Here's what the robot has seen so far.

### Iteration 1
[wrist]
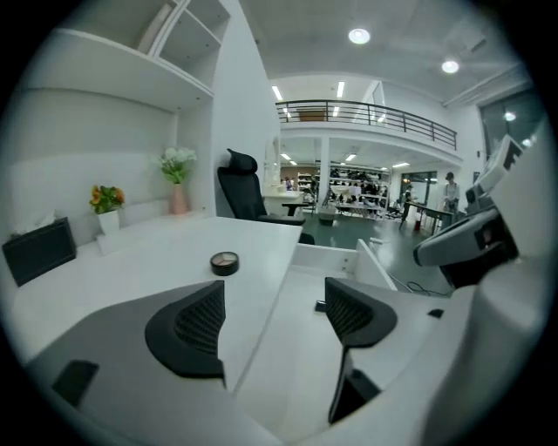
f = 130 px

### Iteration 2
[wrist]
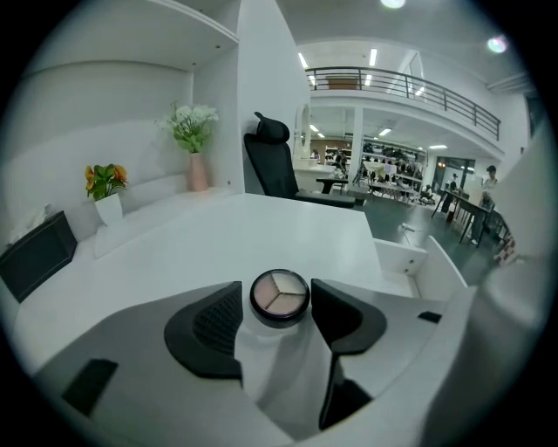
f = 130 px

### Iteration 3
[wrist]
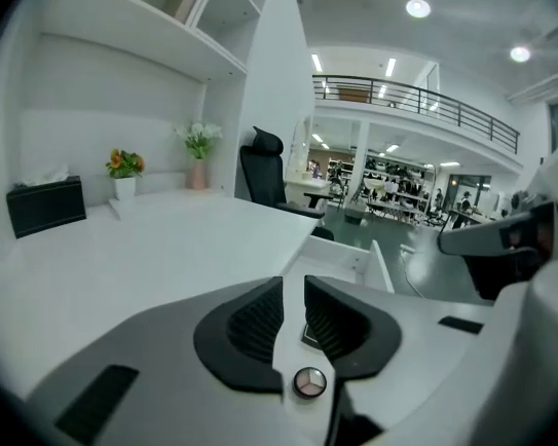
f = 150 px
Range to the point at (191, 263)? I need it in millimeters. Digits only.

230

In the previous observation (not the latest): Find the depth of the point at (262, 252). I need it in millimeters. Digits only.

165

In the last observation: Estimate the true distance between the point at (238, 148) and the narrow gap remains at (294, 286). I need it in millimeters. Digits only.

792

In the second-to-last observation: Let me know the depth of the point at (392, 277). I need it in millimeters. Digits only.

249

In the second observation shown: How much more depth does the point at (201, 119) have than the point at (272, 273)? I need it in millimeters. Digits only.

164

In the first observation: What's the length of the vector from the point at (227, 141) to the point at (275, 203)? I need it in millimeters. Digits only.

878

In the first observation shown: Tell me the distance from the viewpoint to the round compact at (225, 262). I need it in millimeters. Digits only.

193

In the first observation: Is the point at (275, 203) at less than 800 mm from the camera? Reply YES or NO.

NO

